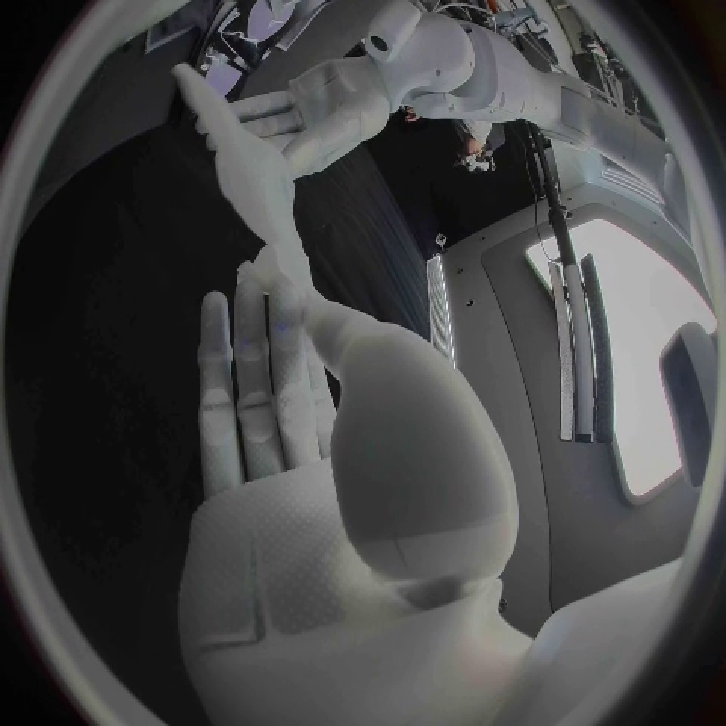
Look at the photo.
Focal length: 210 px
Does the surface at (463, 220) appear deeper in the image than the surface at (357, 191)?
=> yep
Is the surface at (430, 200) nearer to the point the photo was taken from than the surface at (226, 279)?
=> nope
Need depth of the surface at (456, 289) from the camera.
=> ~2.21 metres
